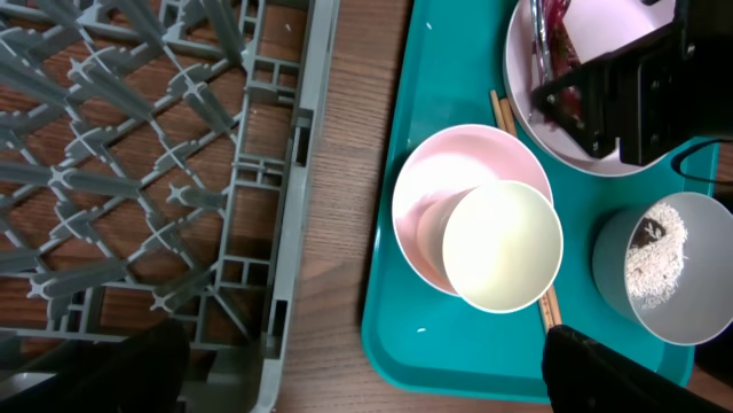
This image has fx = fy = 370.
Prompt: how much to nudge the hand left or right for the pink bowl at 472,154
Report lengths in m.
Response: 0.078 m right

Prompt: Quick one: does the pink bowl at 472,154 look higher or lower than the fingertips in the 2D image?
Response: higher

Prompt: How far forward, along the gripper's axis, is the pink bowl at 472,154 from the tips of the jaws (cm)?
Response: roughly 19.5 cm

